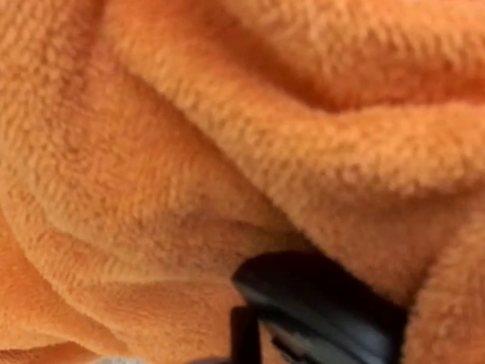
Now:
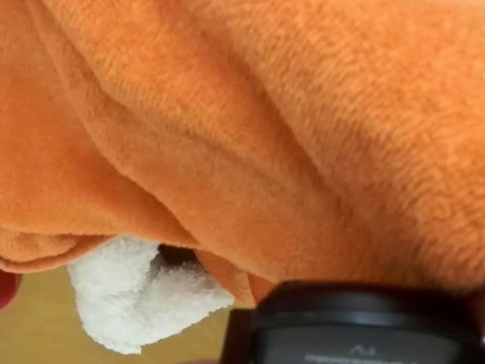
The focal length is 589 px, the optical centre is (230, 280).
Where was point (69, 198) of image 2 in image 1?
[7, 318]
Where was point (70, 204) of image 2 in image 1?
[7, 325]
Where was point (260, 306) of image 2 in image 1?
moved
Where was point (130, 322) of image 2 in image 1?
out of view
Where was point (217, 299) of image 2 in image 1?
out of view
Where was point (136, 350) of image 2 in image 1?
out of view
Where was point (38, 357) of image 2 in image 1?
out of view
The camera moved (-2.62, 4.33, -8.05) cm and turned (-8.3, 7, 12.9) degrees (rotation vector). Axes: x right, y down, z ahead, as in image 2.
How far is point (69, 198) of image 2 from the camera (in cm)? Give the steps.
In image 1: (7, 318)
Lens distortion: small
Corrected for the turn = (7, 318) rotated by (8.3, -7, -12.9) degrees = (-72, 293)
Shift in x = -72 − 69 = -141 px
Pixels from centre = -72 − 230 = -302 px
Depth = (focal length × move right − pixels from centre × move ahead) ÷ shift = (589 × (-2.62) − (-302) × (-8.05)) ÷ (-141) = (-1543.18 − 2431.1) ÷ (-141) = -3974.28 ÷ (-141) = 28.2 cm
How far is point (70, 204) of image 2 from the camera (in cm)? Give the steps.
In image 1: (7, 325)
Lens distortion: small
Corrected for the turn = (7, 325) rotated by (8.3, -7, -12.9) degrees = (-70, 300)
Shift in x = -70 − 70 = -140 px
Pixels from centre = -70 − 230 = -300 px
Depth = (focal length × move right − pixels from centre × move ahead) ÷ shift = (589 × (-2.62) − (-300) × (-8.05)) ÷ (-140) = (-1543.18 − 2415) ÷ (-140) = -3958.18 ÷ (-140) = 28.3 cm
